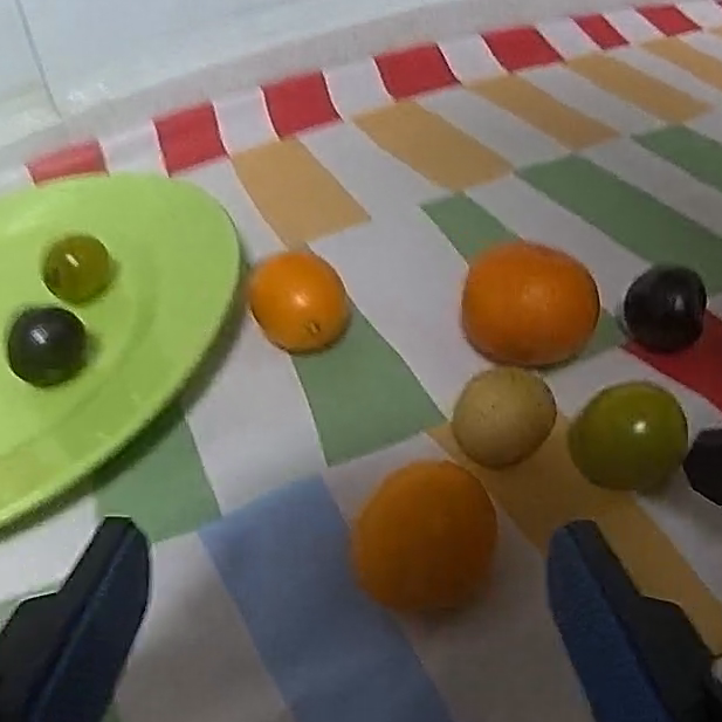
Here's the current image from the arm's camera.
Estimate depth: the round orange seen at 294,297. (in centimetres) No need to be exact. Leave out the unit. 22
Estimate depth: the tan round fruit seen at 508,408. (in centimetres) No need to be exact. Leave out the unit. 18
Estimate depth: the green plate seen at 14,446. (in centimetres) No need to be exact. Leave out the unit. 22
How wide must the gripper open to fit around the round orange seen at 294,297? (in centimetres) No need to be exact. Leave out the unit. 3
